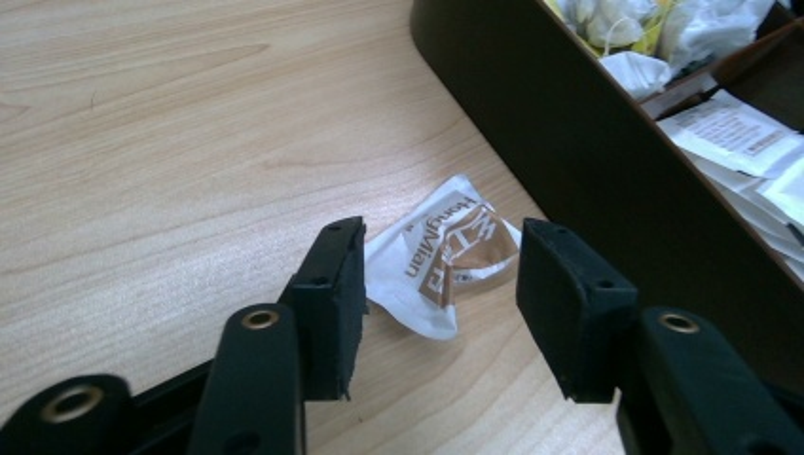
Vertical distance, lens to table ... 0.14 m
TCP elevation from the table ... 0.04 m
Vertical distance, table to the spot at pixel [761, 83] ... 0.03 m
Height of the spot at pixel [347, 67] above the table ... 0.00 m
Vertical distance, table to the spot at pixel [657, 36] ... 0.05 m
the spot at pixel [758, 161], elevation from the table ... 0.03 m
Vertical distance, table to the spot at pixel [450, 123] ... 0.00 m
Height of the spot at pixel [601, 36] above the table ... 0.04 m
